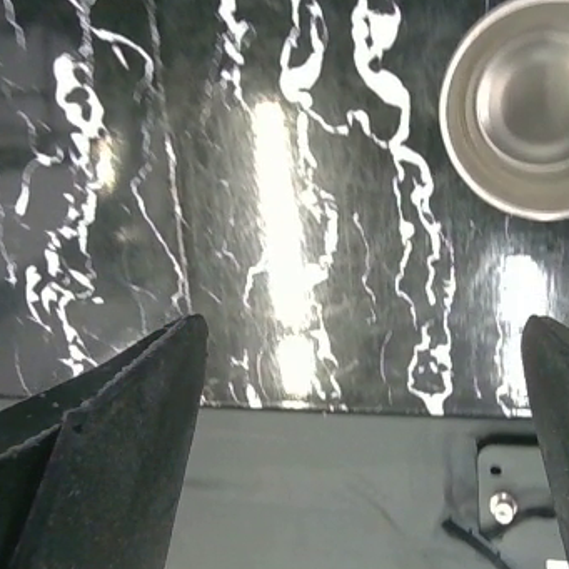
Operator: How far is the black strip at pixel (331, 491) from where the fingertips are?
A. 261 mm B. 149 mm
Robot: A
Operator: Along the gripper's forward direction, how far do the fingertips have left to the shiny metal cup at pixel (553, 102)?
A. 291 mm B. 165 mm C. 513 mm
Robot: B
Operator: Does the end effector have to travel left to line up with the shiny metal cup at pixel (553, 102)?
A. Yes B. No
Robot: B
